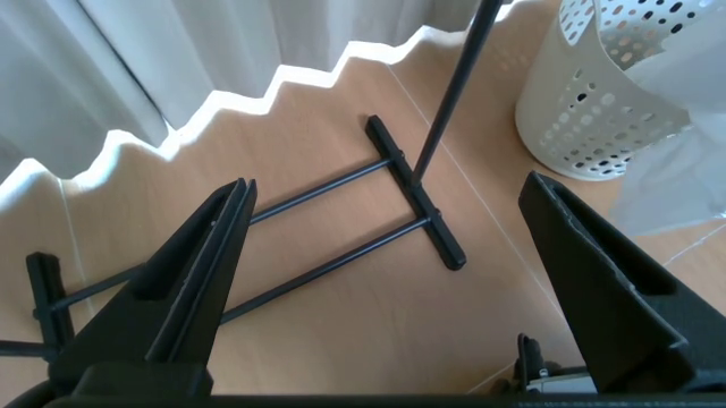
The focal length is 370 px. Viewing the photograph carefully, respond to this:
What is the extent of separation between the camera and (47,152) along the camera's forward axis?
70.6 cm

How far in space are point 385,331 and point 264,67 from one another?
0.64m

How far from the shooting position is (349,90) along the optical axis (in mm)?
964

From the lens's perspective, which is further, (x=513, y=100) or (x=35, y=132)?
(x=513, y=100)

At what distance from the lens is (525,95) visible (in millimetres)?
864

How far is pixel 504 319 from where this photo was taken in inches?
29.67

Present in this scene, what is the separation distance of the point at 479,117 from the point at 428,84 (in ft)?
0.53

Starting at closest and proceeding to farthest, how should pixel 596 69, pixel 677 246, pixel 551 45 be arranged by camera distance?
pixel 596 69
pixel 551 45
pixel 677 246

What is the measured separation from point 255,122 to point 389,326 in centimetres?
57.2

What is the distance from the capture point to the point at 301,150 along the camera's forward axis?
2.908 ft

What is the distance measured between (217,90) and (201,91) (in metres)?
0.04

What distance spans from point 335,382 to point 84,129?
714 mm

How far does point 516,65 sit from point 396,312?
2.506 ft

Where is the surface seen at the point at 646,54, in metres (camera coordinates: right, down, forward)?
(0.694, -0.360, 0.885)

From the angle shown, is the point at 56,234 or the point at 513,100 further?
the point at 513,100

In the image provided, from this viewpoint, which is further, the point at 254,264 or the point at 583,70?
the point at 254,264

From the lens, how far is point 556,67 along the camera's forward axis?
710 millimetres

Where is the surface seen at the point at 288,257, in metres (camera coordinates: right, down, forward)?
(-0.149, 0.114, 0.784)

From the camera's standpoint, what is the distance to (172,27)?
676 mm

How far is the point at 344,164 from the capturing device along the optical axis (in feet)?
2.87

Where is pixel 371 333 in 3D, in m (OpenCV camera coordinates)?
(0.025, 0.258, 0.734)

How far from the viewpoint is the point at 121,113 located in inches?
28.44

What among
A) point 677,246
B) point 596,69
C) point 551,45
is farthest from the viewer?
point 677,246
